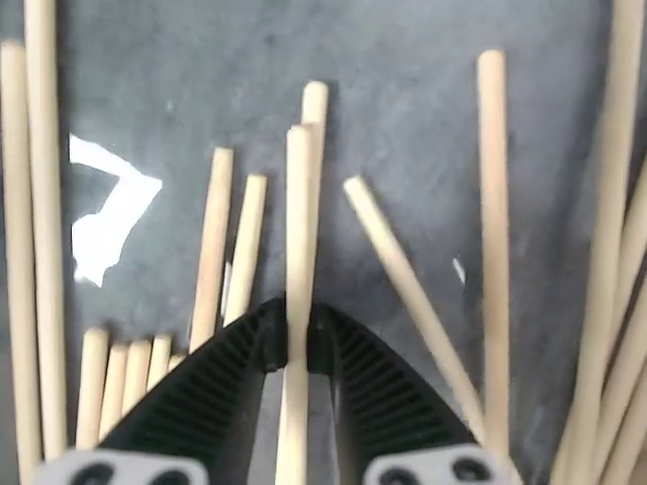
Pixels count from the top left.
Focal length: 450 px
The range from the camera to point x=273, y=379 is 13.0 cm.
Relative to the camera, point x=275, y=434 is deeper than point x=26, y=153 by 2.7 cm.
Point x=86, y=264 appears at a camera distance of 11.9 cm.
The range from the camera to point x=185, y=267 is 12.0 cm.
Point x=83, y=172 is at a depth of 11.2 cm.
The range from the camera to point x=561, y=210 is 11.4 cm.
